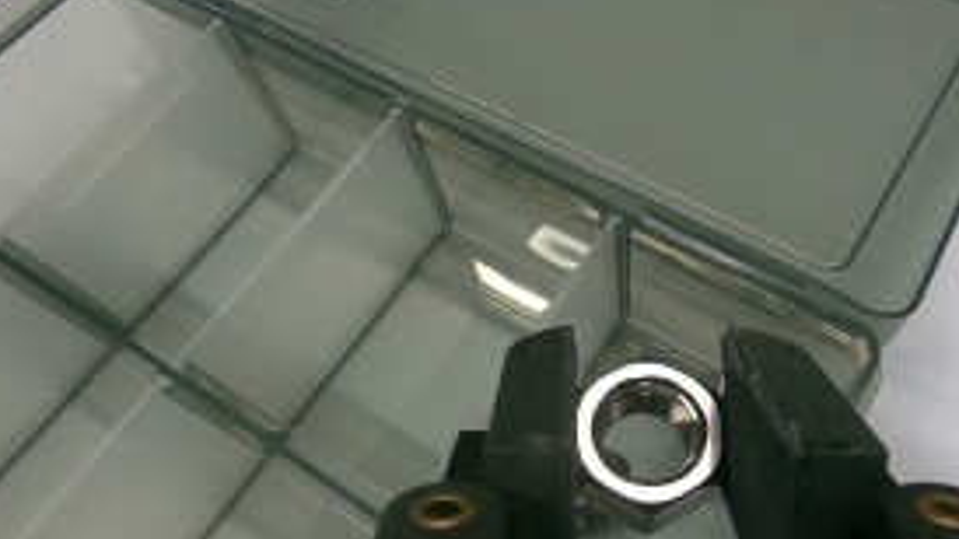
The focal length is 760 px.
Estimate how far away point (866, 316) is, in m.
0.127
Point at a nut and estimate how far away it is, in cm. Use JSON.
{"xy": [652, 390], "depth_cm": 10.7}
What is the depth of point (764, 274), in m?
0.130
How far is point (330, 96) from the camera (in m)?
0.175
